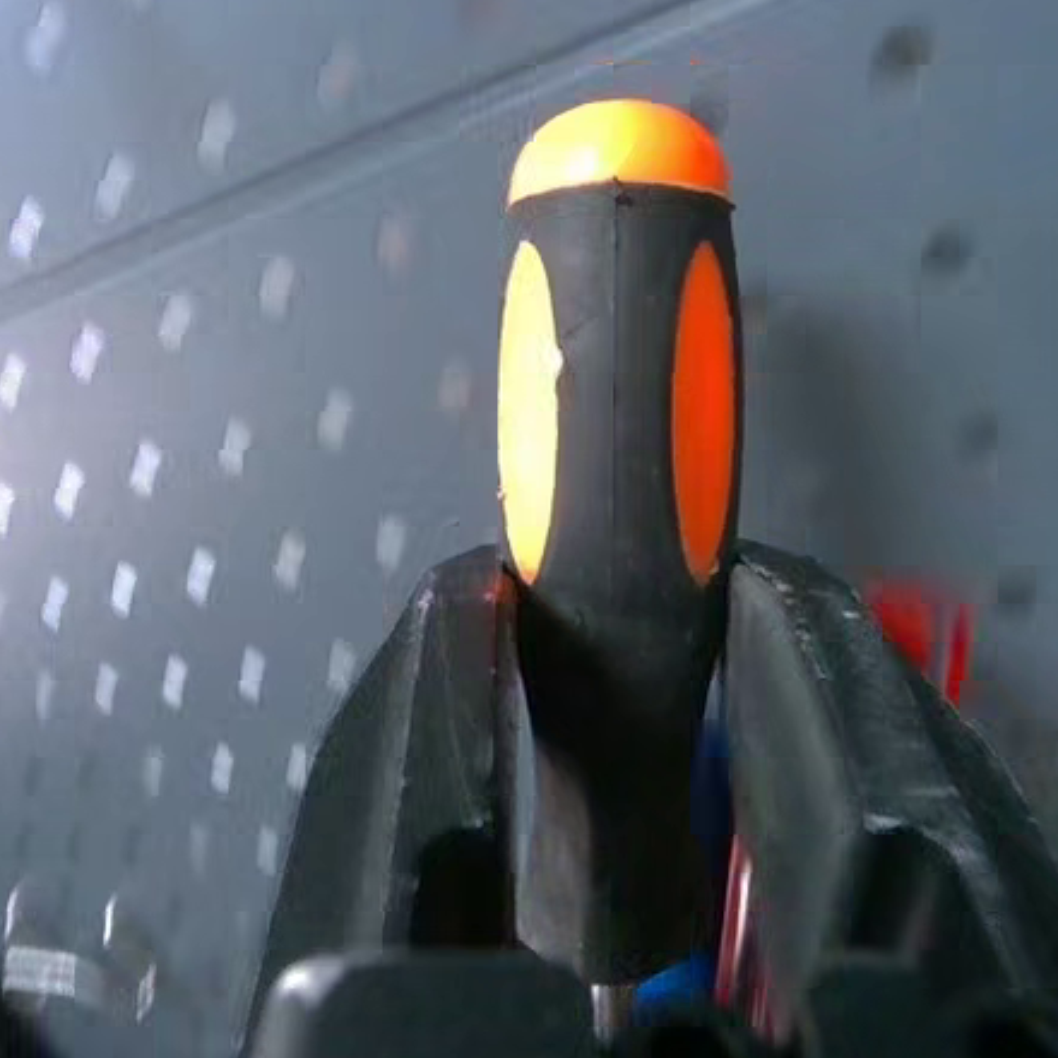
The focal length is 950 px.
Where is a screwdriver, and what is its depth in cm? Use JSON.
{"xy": [619, 333], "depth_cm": 8.4}
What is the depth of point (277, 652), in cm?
17.9
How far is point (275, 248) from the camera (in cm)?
15.6
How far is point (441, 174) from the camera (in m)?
0.141
